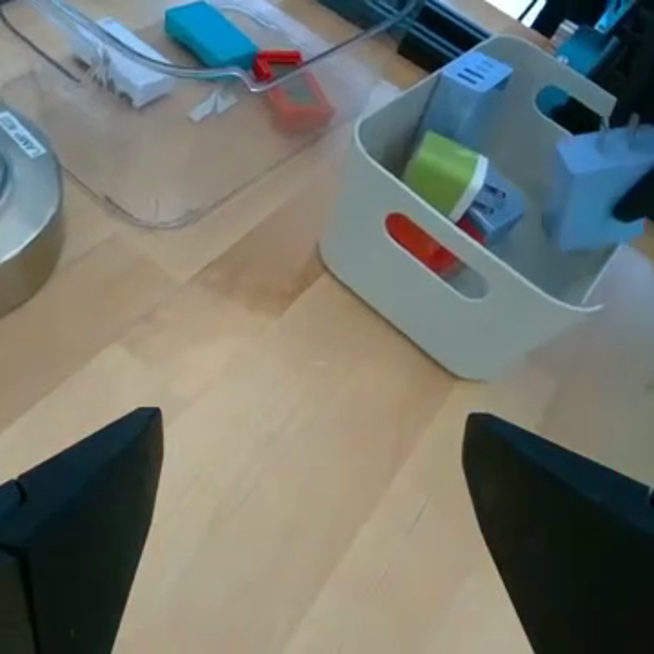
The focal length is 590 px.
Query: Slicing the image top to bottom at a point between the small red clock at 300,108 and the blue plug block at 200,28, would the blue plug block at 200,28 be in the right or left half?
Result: left
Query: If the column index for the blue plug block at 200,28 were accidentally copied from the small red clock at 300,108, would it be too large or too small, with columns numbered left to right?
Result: too large
